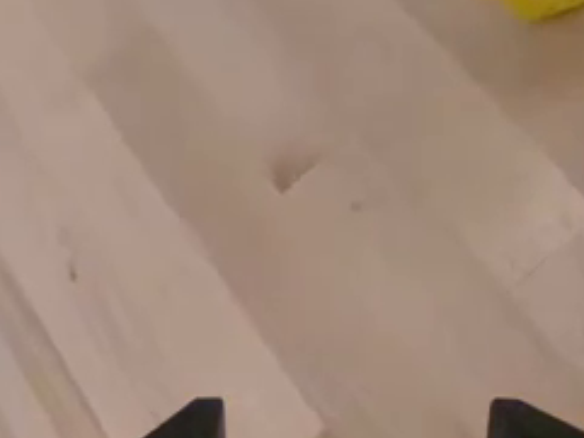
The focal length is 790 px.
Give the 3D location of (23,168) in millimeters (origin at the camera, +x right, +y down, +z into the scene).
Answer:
(-144, -27, 427)

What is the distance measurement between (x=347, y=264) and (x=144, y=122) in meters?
0.13

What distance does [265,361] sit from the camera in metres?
0.34

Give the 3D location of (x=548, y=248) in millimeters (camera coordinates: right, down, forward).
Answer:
(100, 12, 308)

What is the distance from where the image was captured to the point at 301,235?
35.1 centimetres

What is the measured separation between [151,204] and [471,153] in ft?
0.51

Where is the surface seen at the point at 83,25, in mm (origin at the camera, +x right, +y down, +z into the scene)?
(-111, -102, 431)

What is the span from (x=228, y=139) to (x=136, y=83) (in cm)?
6.5

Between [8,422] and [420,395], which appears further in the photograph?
[8,422]

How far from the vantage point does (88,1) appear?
1.420ft

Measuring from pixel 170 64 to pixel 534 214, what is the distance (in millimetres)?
195

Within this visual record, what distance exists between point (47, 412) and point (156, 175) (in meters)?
0.13

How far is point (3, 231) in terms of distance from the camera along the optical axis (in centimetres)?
42.3

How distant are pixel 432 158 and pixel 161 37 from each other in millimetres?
159

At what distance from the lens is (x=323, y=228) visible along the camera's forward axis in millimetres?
348

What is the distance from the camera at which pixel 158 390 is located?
363 millimetres

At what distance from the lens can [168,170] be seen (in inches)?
15.30

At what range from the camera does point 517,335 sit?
30.4 cm

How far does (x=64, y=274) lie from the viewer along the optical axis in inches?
15.75

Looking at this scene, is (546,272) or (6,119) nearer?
(546,272)
